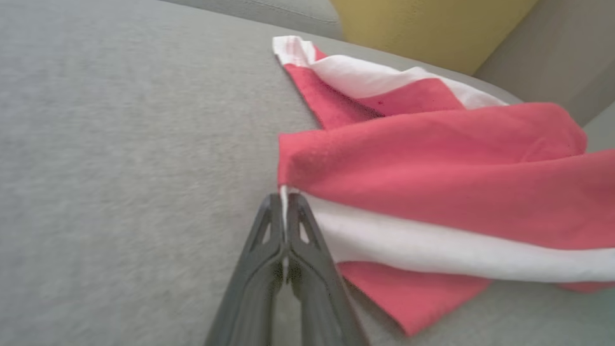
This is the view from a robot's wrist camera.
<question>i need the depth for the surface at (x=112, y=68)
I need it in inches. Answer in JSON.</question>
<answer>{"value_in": 5.8}</answer>
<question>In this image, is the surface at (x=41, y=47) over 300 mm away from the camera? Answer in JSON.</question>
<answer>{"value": false}</answer>
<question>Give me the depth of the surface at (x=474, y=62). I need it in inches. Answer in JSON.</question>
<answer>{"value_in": 27.0}</answer>
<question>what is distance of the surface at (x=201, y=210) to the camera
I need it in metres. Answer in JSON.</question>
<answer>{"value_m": 0.115}</answer>
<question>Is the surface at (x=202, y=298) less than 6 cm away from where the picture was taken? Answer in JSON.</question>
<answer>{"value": false}</answer>
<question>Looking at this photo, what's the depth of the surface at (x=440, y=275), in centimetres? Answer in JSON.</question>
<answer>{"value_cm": 14.2}</answer>
